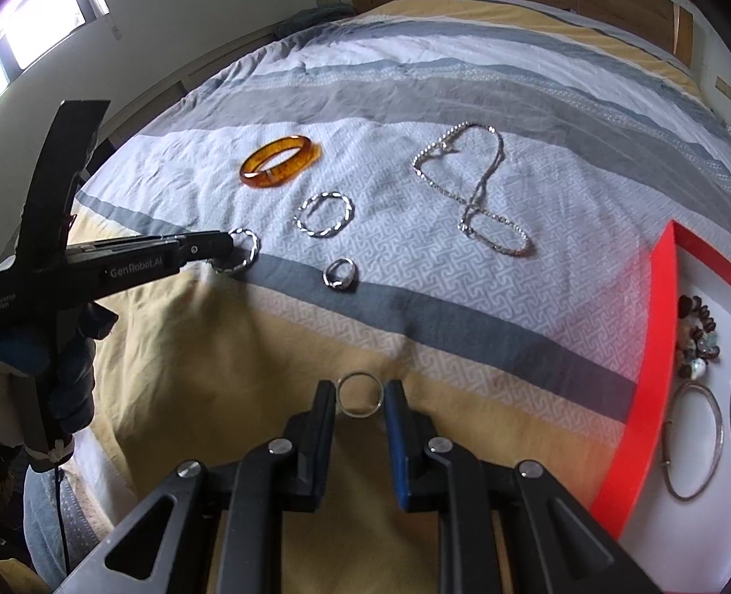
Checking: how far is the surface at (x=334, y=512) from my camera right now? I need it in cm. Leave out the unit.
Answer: 10.2
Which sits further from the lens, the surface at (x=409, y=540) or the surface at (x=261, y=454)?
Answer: surface at (x=409, y=540)
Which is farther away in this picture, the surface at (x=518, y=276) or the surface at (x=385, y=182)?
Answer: surface at (x=385, y=182)
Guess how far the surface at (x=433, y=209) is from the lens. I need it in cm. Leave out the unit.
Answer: 18.3
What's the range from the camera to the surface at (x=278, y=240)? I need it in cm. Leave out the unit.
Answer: 19.8
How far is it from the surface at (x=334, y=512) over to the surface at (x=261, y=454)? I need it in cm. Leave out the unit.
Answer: 6.0
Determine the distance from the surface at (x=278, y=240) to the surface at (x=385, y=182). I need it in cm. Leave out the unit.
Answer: 8.6
